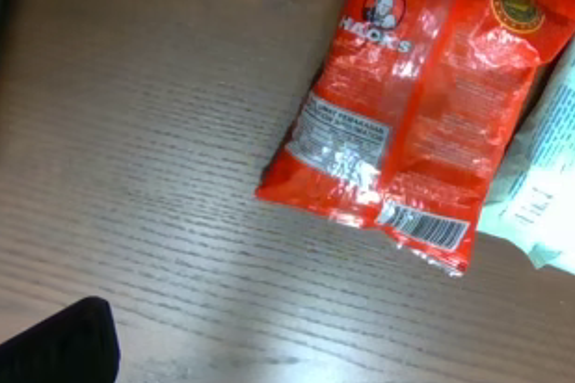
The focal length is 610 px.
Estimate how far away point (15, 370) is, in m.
0.07
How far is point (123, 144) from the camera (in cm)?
29.7
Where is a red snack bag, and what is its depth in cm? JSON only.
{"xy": [464, 10], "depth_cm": 26.0}
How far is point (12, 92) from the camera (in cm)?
28.7
